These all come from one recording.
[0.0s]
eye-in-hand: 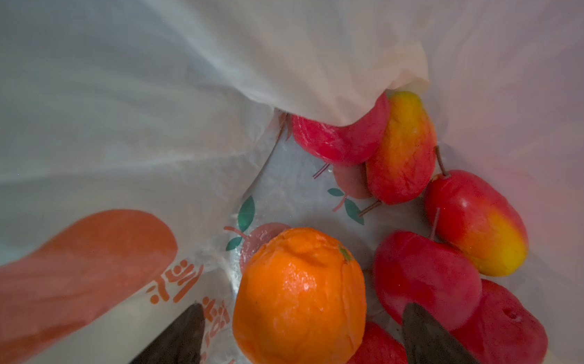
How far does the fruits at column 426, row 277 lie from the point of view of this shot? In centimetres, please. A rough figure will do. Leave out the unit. 13
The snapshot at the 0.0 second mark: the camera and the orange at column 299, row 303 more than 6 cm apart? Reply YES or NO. YES
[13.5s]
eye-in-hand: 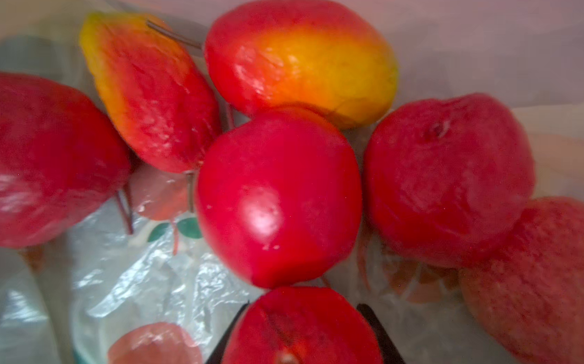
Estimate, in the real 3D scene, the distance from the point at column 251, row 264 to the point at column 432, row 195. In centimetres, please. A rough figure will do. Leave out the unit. 6
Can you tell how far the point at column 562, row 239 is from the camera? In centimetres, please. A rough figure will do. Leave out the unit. 8
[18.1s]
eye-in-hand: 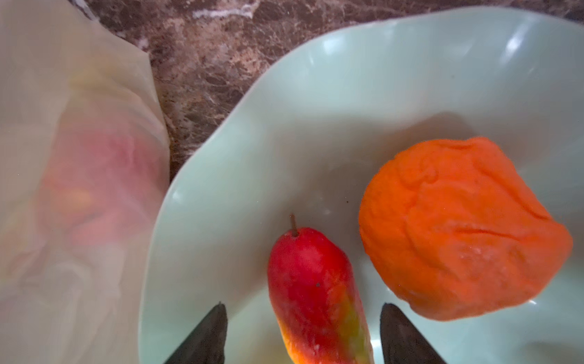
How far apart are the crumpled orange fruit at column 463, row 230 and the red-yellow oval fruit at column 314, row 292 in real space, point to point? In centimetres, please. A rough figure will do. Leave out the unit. 6
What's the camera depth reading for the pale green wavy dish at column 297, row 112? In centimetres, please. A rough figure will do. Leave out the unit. 10
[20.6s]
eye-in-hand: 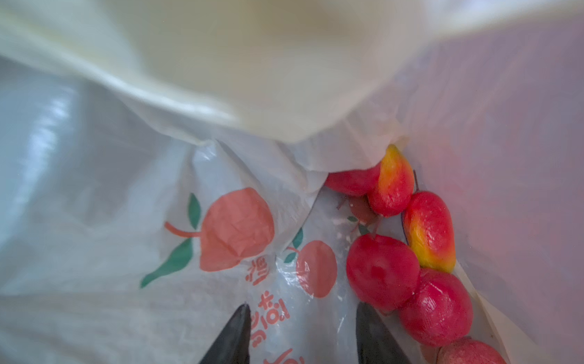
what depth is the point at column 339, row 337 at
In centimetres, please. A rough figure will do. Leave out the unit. 20
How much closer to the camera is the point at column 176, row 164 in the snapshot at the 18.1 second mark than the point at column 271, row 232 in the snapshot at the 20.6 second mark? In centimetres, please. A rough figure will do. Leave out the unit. 5
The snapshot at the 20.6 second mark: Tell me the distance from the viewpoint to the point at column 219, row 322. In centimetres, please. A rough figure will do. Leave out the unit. 19
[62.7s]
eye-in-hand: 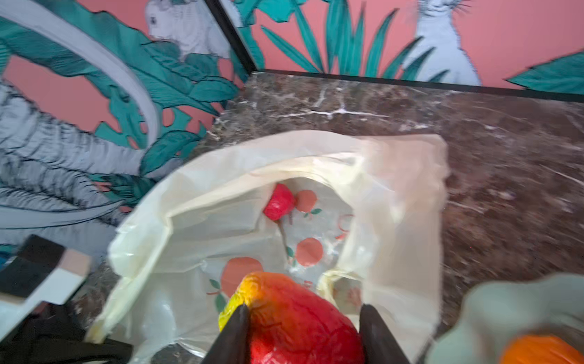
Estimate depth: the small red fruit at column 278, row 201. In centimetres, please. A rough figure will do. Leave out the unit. 39
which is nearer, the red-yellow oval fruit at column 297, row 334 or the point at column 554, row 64 red-yellow oval fruit at column 297, row 334
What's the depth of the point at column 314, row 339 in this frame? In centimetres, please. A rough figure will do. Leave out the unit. 8
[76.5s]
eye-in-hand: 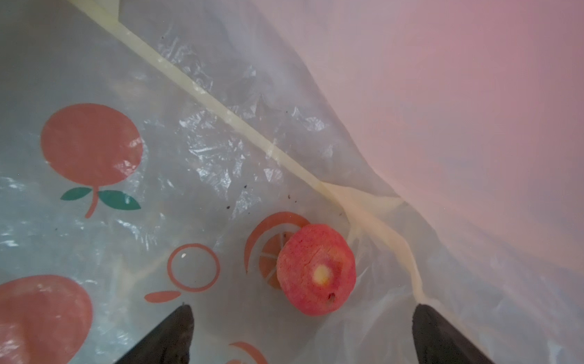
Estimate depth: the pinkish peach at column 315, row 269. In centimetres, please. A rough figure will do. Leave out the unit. 17
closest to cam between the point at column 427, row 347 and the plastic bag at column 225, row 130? point at column 427, row 347
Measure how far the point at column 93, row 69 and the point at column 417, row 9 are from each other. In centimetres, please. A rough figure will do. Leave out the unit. 34
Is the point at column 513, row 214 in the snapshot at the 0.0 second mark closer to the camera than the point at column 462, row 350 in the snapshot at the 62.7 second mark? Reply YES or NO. YES
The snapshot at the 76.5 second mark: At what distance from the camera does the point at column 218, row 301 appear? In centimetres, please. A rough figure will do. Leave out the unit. 17
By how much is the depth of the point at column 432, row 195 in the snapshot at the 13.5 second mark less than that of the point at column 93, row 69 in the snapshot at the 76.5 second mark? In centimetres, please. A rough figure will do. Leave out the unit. 9
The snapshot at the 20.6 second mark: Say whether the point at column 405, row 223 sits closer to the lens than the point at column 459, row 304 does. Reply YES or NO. NO
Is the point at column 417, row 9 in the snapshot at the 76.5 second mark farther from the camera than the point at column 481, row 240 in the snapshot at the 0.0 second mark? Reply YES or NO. YES
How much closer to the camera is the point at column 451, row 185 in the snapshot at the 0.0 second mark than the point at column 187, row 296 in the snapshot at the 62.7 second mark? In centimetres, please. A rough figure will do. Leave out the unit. 12
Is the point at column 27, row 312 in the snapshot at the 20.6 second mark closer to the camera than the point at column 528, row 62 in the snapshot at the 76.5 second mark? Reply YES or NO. YES
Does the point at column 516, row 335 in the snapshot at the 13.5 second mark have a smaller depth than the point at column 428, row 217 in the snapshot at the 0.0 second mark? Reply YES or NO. YES
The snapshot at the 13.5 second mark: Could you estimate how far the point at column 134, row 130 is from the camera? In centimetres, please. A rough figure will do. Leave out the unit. 10
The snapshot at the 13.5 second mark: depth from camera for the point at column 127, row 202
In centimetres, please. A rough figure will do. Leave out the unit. 12
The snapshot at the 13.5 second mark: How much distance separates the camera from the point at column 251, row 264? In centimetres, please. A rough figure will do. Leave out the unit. 8
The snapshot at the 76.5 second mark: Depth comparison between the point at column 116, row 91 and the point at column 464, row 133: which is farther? point at column 464, row 133
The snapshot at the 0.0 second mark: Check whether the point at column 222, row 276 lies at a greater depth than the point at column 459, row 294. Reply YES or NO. YES
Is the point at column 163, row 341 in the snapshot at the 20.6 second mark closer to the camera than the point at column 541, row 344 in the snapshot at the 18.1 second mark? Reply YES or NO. NO
